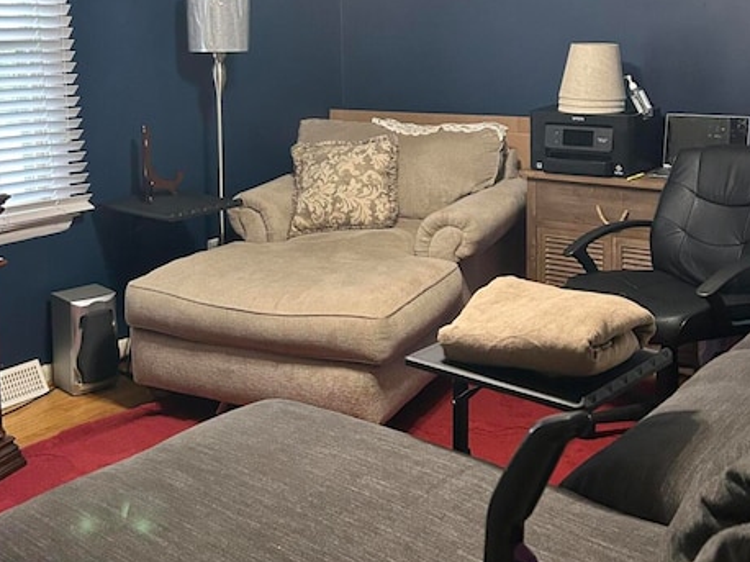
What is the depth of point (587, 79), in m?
4.113
